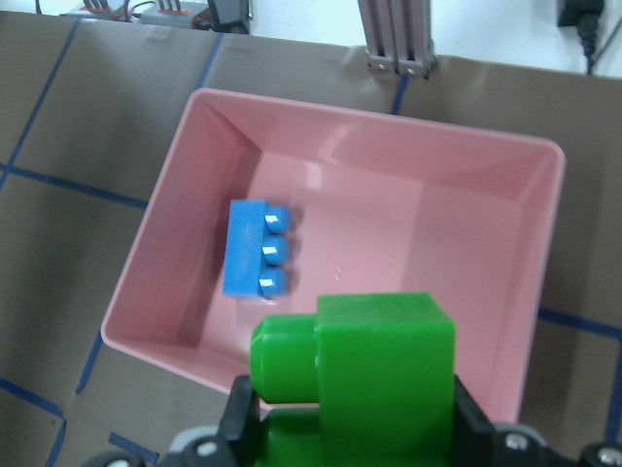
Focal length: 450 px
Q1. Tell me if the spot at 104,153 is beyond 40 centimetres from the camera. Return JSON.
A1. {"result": true}

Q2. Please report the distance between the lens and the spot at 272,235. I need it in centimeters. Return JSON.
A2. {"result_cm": 45.8}

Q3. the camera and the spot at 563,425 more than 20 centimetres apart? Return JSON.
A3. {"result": true}

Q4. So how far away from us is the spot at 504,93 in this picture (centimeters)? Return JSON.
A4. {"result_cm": 45.2}

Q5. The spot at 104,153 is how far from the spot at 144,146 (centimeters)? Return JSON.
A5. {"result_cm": 5.7}

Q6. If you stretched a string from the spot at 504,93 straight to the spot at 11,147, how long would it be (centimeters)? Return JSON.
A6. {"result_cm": 62.3}

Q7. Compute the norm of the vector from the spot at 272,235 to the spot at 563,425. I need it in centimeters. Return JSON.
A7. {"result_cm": 30.4}

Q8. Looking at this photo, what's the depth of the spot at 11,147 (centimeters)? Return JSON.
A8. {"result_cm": 61.0}

